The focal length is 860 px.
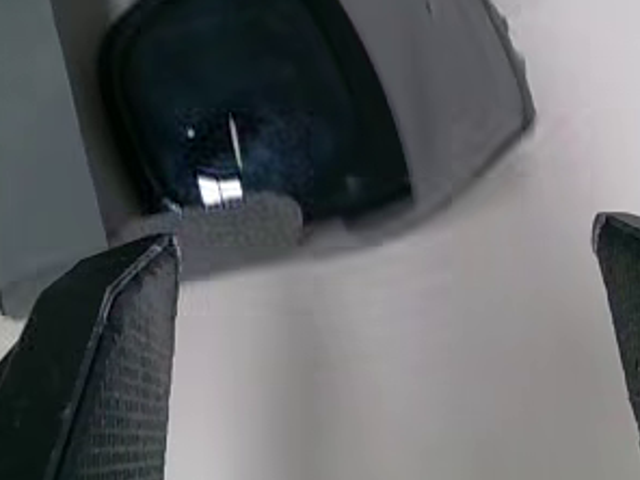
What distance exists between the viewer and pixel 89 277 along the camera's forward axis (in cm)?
7.9

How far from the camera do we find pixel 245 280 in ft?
0.595

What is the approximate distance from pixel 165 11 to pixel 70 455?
134 mm

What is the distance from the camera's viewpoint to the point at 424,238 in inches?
7.57

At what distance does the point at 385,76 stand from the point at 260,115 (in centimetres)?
3.6

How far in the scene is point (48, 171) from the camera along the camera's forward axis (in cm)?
15.7

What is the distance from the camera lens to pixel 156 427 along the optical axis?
84mm

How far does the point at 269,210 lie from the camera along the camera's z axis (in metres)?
0.168

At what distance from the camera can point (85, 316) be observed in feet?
0.238

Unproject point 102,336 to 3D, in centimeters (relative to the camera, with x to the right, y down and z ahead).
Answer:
(-1.8, 0.8, 7.1)

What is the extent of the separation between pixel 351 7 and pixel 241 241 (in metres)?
0.063

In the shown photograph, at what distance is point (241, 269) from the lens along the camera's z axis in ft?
0.593

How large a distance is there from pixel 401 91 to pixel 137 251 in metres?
0.115

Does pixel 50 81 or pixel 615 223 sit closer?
pixel 615 223

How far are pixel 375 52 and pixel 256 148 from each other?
0.131 ft

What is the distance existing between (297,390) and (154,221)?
44 mm

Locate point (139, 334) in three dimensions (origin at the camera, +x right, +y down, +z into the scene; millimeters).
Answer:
(-17, 9, 80)

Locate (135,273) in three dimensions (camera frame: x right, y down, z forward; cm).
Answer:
(-1.8, 0.3, 8.1)

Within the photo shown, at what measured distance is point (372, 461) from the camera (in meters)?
0.170
